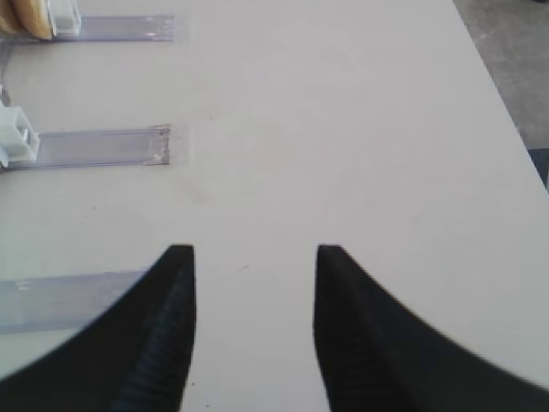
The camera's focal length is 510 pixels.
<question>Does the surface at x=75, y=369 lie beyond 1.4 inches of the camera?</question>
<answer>yep</answer>
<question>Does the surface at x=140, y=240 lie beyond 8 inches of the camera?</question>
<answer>yep</answer>
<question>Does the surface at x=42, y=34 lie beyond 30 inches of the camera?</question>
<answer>nope</answer>
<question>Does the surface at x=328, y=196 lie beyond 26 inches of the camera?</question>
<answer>nope</answer>
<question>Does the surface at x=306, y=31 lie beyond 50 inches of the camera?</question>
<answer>nope</answer>
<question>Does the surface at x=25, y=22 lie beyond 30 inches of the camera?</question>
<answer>nope</answer>
